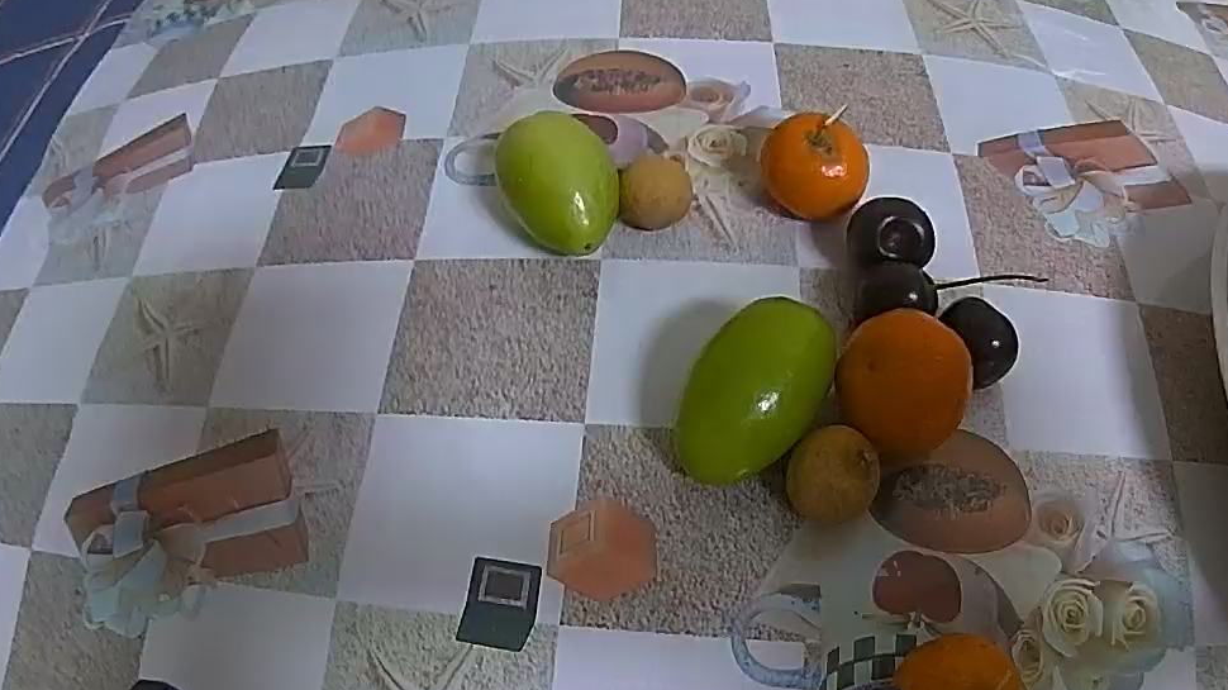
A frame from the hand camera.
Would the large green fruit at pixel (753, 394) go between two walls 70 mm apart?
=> yes
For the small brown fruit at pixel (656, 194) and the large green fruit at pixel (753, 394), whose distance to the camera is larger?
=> the small brown fruit
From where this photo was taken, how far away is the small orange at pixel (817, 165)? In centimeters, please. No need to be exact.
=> around 22 cm
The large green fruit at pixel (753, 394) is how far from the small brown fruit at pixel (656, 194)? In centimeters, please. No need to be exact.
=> around 8 cm
